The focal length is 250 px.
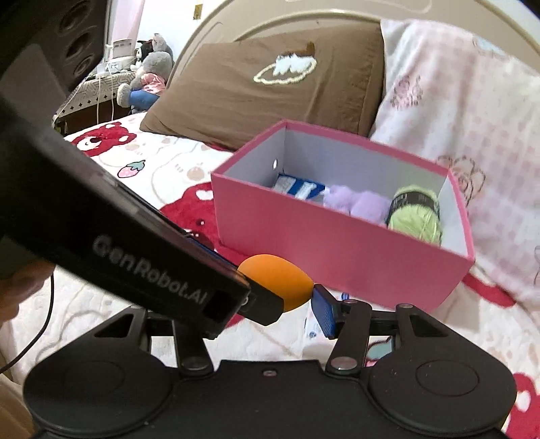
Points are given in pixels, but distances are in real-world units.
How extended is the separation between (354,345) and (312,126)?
36.7cm

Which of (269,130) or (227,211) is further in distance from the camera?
(269,130)

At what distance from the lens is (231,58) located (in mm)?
554

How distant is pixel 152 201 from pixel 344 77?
16.04 inches

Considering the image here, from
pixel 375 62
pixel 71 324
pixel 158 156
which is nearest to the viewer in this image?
pixel 71 324

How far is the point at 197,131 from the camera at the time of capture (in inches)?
21.67

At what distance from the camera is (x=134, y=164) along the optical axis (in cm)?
48.9

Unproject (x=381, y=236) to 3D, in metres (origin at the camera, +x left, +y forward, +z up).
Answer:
(-0.099, 0.206, -0.002)

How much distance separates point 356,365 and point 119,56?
1742 millimetres

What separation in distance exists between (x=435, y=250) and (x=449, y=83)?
11.89 inches

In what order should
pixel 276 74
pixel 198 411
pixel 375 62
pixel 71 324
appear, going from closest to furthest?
1. pixel 198 411
2. pixel 71 324
3. pixel 375 62
4. pixel 276 74

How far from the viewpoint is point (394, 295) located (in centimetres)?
24.3

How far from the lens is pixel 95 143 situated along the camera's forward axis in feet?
1.839

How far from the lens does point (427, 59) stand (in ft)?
0.903

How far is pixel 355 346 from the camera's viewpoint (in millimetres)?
64

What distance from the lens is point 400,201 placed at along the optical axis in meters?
0.317

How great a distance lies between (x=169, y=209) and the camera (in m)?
0.371

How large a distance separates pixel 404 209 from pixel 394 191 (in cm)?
8.3

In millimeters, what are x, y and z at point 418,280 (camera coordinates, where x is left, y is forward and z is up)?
(-149, 216, -46)

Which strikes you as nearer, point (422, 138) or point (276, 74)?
point (422, 138)

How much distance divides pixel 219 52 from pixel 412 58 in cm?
55.0

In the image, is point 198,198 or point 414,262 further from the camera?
point 198,198

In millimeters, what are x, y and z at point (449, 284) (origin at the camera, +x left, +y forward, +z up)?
(-179, 200, -50)
